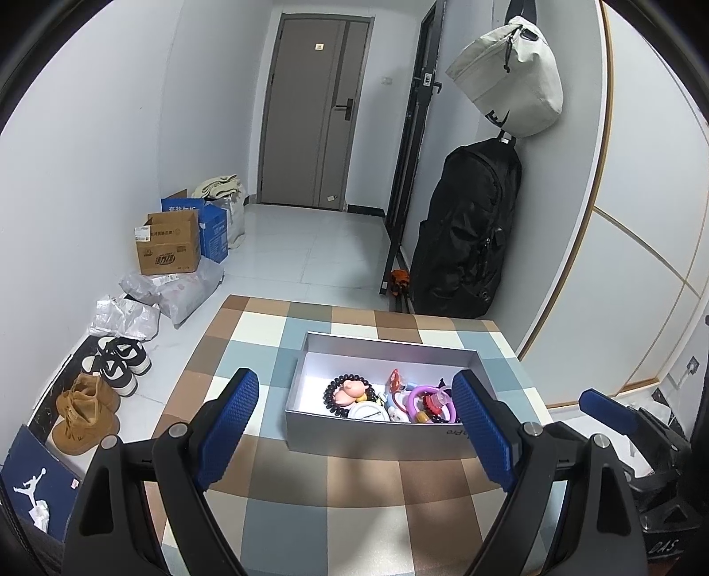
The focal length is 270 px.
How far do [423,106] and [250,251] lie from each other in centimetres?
120.0

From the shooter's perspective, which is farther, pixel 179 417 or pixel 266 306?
pixel 266 306

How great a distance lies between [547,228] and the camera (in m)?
0.416

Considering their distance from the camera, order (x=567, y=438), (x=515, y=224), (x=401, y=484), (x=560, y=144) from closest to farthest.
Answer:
(x=567, y=438) → (x=401, y=484) → (x=560, y=144) → (x=515, y=224)

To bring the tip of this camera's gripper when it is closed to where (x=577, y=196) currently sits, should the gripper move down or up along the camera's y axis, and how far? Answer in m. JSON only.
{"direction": "up", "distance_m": 0.217}

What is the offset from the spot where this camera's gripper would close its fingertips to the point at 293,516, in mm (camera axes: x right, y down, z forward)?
(-46, 130, 28)

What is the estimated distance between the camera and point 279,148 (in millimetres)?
2156

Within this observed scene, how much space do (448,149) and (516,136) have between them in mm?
558

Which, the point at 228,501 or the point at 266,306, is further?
the point at 266,306

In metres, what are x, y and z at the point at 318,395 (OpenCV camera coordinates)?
(-0.036, 0.096, 0.268)

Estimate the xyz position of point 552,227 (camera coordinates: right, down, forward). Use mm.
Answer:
(372, -141, 399)

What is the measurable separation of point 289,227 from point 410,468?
1.946 m

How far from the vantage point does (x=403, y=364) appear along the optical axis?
27.9 centimetres

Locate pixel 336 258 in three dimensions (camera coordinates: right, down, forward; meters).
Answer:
(-0.103, -0.254, 1.583)

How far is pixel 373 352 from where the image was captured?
0.272 meters

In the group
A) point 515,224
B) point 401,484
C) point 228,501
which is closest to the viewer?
point 228,501

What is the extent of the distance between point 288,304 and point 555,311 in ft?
1.656

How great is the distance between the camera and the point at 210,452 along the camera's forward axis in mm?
64

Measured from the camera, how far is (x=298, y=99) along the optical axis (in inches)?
74.71

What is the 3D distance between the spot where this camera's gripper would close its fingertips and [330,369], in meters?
0.159

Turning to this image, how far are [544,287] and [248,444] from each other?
20.71 inches

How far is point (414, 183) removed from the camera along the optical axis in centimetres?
134.1

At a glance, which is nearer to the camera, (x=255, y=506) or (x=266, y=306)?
(x=255, y=506)

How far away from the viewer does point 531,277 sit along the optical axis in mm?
464

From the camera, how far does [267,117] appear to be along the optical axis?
197.3 cm

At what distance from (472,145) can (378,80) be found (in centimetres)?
205.6

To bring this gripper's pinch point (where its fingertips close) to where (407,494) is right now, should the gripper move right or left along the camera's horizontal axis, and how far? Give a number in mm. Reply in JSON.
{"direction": "right", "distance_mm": 45}
